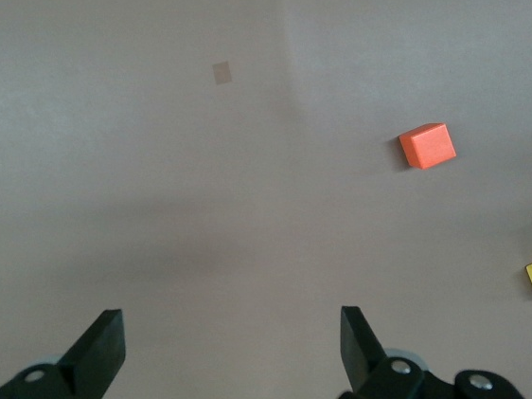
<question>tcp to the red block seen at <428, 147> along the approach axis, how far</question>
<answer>~34.2 centimeters.</answer>
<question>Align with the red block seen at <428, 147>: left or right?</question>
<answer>Right.</answer>
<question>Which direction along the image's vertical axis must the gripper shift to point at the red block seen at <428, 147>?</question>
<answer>Up.</answer>
